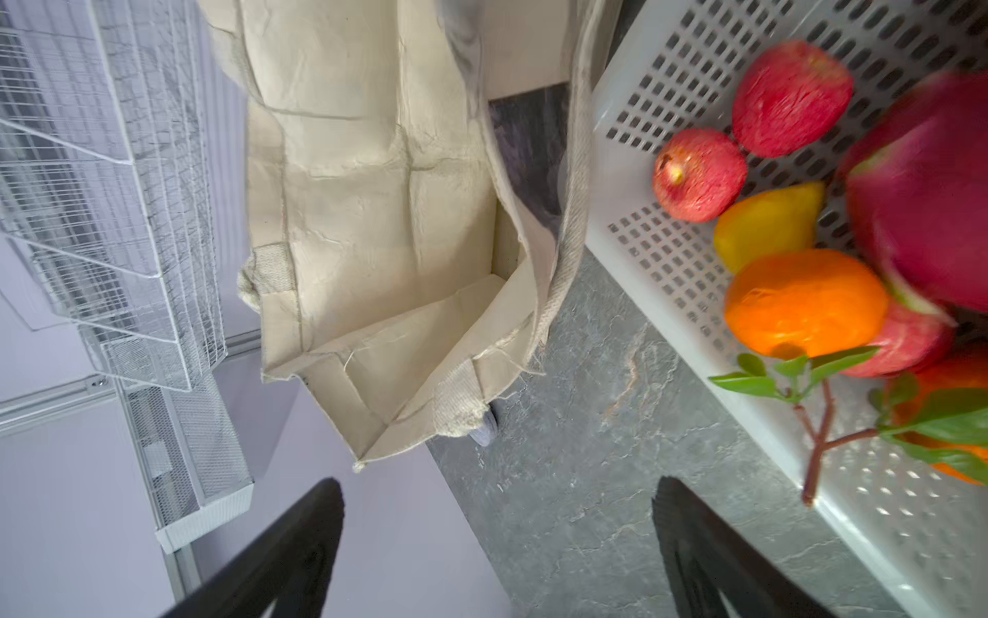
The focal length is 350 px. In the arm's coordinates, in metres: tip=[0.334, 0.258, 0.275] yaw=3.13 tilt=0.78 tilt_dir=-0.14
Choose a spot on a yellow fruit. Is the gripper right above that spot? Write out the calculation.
Yellow fruit: at (770, 224)
Going straight down, the gripper lands at: (707, 293)
Offset right in the picture ≈ 0.022 m
Offset up in the picture ≈ 0.043 m
Picture right, in the arm's axes = (cos(yaw), sin(yaw)) = (cos(3.13), sin(3.13)) = (-1.000, 0.012)
Picture up, in the arm's axes = (-sin(yaw), cos(yaw)) = (-0.012, -1.000)
Move = offset right · picture right + offset up · picture up = 0.022 · (-1.000, 0.012) + 0.043 · (-0.012, -1.000) = (-0.023, -0.043) m
Target = tip + move = (0.334, 0.258) + (-0.023, -0.043) = (0.311, 0.215) m
Distance to move = √((-0.023)² + (-0.043)²) = 0.049 m
Lined up (within 0.02 m)? 0.049 ≥ 0.02, so no
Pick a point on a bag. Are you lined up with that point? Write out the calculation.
Bag: at (444, 228)
Going straight down, the gripper lands at: (707, 293)
Offset right in the picture ≈ -0.256 m
Offset up in the picture ≈ 0.007 m
Picture right, in the arm's axes = (cos(yaw), sin(yaw)) = (cos(3.13), sin(3.13)) = (-1.000, 0.012)
Picture up, in the arm's axes = (-sin(yaw), cos(yaw)) = (-0.012, -1.000)
Move = offset right · picture right + offset up · picture up = -0.256 · (-1.000, 0.012) + 0.007 · (-0.012, -1.000) = (0.256, -0.010) m
Target = tip + move = (0.334, 0.258) + (0.256, -0.010) = (0.590, 0.248) m
Distance to move = √(0.256² + (-0.010)²) = 0.256 m
Lined up (within 0.02 m)? 0.256 ≥ 0.02, so no
